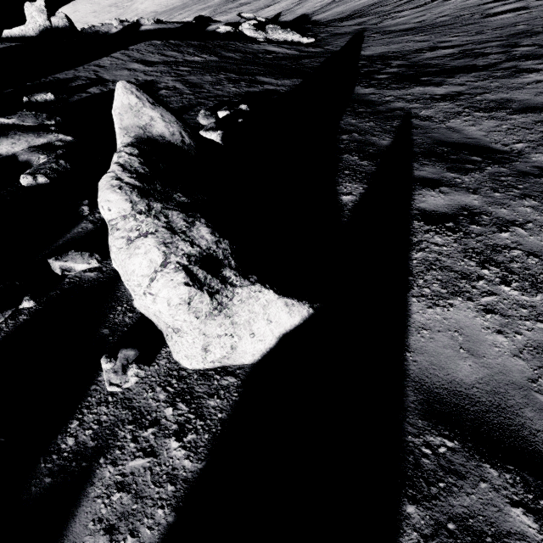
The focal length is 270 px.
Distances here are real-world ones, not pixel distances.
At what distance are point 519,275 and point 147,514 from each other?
486 cm

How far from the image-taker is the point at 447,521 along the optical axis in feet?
7.02

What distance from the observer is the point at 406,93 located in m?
8.37

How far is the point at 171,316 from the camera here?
103 inches

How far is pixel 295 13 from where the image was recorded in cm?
4522

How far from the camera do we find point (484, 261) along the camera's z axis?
3.71 metres

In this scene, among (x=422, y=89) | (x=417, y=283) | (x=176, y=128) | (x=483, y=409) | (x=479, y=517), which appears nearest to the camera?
(x=479, y=517)

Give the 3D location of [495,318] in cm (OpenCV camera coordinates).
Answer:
(263, 55, 319)

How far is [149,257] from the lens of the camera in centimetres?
240

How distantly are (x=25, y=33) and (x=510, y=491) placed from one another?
96.5 feet

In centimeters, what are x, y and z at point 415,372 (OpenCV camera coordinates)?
(152, 107, 288)

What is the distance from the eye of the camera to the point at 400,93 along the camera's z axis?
27.7 feet

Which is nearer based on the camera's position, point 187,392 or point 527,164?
point 187,392

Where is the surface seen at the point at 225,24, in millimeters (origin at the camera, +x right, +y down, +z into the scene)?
(-4582, -24510, 26906)

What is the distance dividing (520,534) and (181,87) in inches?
508

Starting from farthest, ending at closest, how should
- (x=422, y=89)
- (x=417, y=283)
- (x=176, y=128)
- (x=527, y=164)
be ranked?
(x=422, y=89) → (x=527, y=164) → (x=417, y=283) → (x=176, y=128)

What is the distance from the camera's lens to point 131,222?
2457 millimetres

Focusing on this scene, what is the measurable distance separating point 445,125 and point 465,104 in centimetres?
126

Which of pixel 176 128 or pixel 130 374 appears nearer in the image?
pixel 130 374

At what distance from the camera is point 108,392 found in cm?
284

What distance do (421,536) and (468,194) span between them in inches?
187

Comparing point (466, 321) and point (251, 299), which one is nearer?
point (251, 299)

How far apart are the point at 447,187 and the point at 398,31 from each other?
16.4 metres
